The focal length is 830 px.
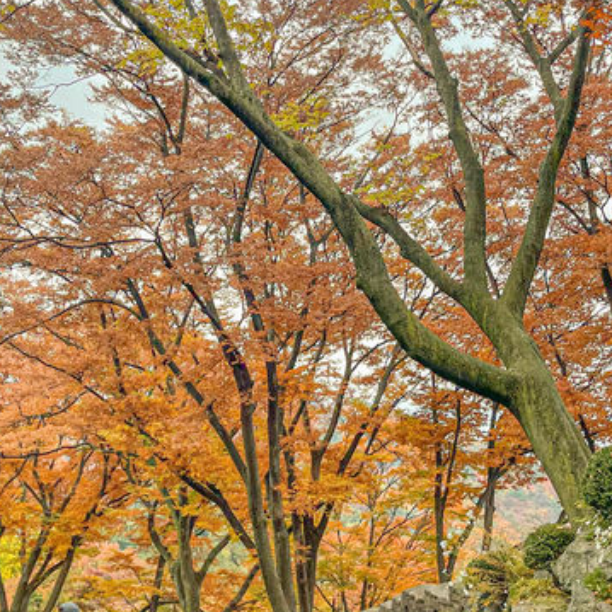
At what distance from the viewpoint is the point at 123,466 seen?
24152 millimetres

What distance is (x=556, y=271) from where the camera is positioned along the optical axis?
17689 mm

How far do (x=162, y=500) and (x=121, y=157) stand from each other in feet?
35.8

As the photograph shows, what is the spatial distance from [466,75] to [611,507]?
1127 centimetres

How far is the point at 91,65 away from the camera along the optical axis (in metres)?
15.2

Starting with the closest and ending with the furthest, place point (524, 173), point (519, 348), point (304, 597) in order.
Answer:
1. point (519, 348)
2. point (524, 173)
3. point (304, 597)

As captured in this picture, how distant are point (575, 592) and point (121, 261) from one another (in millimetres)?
10596

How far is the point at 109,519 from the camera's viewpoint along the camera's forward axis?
25.8m

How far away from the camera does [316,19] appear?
16107mm

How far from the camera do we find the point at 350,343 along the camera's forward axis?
19.8 metres

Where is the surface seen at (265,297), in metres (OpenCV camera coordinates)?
(-0.82, -0.16, 16.40)

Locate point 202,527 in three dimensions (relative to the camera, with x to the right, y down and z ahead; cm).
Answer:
(-304, 647, 2382)

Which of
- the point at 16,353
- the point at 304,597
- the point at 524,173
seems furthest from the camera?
the point at 16,353

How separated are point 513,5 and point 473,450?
41.5 ft

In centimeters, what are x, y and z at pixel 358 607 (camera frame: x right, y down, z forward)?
(193, 1114, 3033)

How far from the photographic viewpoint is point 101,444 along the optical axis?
21.6 m

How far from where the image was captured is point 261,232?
1618 centimetres

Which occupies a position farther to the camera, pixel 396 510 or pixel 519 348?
pixel 396 510

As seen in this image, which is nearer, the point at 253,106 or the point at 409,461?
the point at 253,106

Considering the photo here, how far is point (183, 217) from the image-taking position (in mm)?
16466

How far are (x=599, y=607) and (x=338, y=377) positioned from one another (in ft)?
41.4

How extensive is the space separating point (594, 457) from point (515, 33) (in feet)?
25.9

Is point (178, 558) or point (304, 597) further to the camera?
point (178, 558)
